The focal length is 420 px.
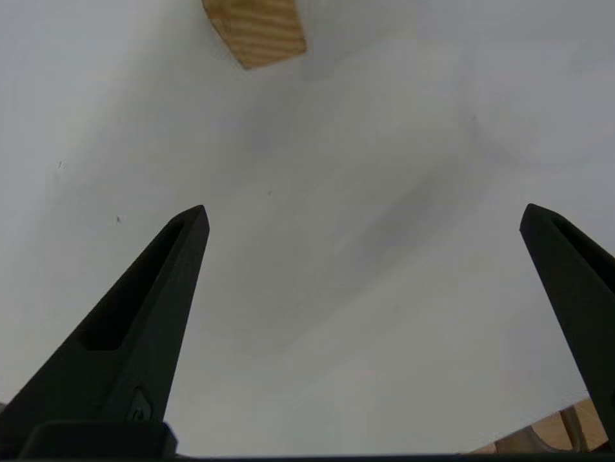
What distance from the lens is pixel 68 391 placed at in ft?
0.225

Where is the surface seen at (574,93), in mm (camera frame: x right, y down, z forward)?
(108, -56, 160)

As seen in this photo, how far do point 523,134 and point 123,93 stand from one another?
162 millimetres

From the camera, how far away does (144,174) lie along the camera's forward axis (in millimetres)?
186

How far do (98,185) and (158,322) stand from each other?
0.126 meters

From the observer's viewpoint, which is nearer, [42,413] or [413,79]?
[42,413]

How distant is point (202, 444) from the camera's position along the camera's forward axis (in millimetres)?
335

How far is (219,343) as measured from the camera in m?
0.256

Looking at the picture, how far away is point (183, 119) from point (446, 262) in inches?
5.68

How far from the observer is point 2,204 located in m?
0.196

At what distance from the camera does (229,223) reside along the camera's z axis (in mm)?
201

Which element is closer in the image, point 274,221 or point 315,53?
point 315,53

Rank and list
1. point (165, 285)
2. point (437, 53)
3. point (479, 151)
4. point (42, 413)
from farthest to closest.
point (479, 151), point (437, 53), point (165, 285), point (42, 413)

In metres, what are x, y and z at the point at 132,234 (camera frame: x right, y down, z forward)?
(-0.083, 0.002, 0.206)

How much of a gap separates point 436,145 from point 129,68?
0.406 ft

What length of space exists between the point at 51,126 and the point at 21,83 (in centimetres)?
1.8

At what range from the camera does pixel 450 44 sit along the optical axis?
0.493 ft

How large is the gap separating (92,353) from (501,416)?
33.1 centimetres

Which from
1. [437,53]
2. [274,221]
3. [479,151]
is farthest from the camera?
[274,221]

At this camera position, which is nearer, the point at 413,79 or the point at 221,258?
the point at 413,79

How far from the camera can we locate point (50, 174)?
0.612 feet

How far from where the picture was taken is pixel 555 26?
145 mm

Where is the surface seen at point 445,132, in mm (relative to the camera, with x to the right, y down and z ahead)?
(58, -41, 171)
